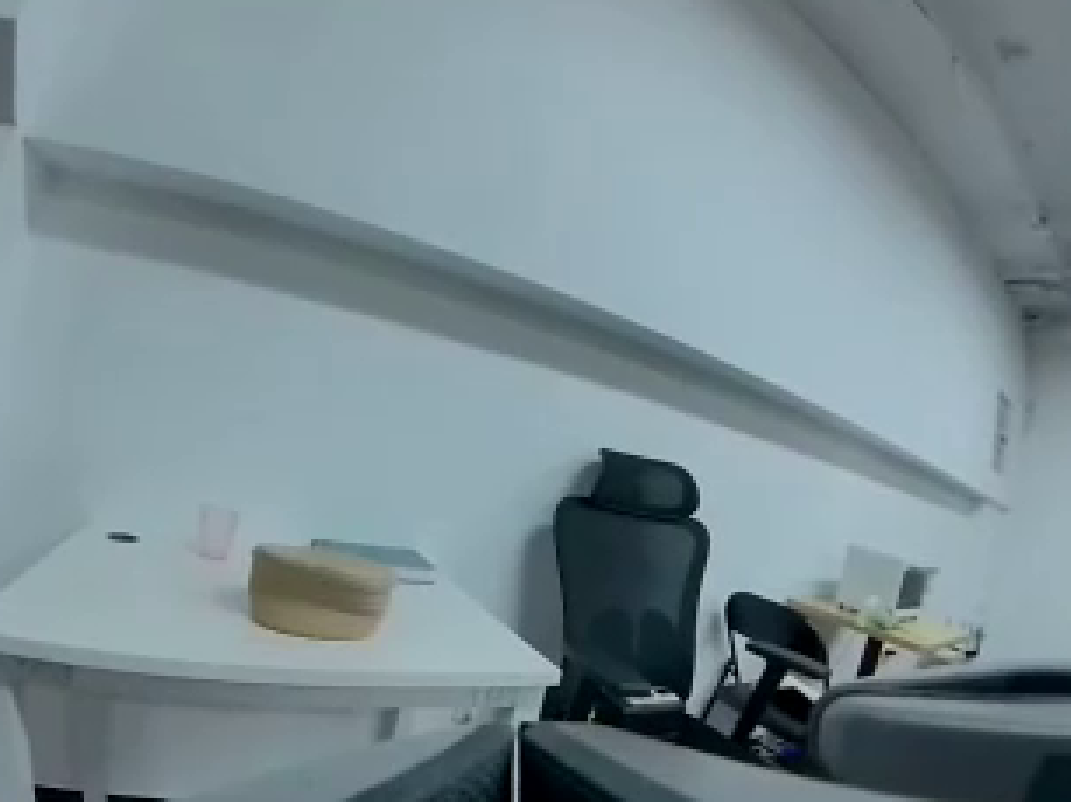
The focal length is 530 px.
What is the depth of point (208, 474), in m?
1.05
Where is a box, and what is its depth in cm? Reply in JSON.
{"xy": [320, 590], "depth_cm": 70.5}
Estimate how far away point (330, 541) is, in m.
1.18
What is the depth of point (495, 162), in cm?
115.0
